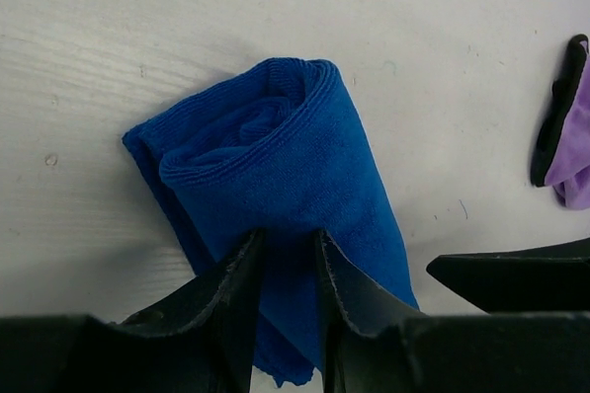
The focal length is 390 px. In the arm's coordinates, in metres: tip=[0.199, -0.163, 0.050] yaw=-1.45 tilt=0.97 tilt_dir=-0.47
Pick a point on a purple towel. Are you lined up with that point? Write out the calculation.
Purple towel: pixel (574, 142)
Going straight down, the gripper lands at: (288, 234)
Gap right in the image ~ 0.395 m
Gap up in the image ~ 0.035 m
Image right, in the arm's axes = (cos(yaw), sin(yaw)) = (cos(-1.45), sin(-1.45)) = (0.121, -0.993)
Image up, in the arm's axes = (-sin(yaw), cos(yaw)) = (0.993, 0.121)
Move = gap right * image right + gap up * image up = 0.395 * (0.121, -0.993) + 0.035 * (0.993, 0.121) = (0.083, -0.388) m
Target = tip + move = (0.199, -0.163) + (0.083, -0.388) = (0.282, -0.551) m
Length of the move = sqrt(0.083**2 + (-0.388)**2) = 0.397 m
Lined up (within 0.02 m)? 0.397 >= 0.02, so no
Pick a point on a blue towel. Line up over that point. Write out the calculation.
Blue towel: pixel (267, 148)
Going straight down, the gripper lands at: (288, 234)
Gap right in the image ~ -0.016 m
Gap up in the image ~ 0.033 m
Image right, in the arm's axes = (cos(yaw), sin(yaw)) = (cos(-1.45), sin(-1.45)) = (0.121, -0.993)
Image up, in the arm's axes = (-sin(yaw), cos(yaw)) = (0.993, 0.121)
Move = gap right * image right + gap up * image up = -0.016 * (0.121, -0.993) + 0.033 * (0.993, 0.121) = (0.031, 0.020) m
Target = tip + move = (0.199, -0.163) + (0.031, 0.020) = (0.230, -0.143) m
Length of the move = sqrt(0.031**2 + 0.020**2) = 0.037 m
Lined up before the move (within 0.02 m)? 0.037 >= 0.02, so no
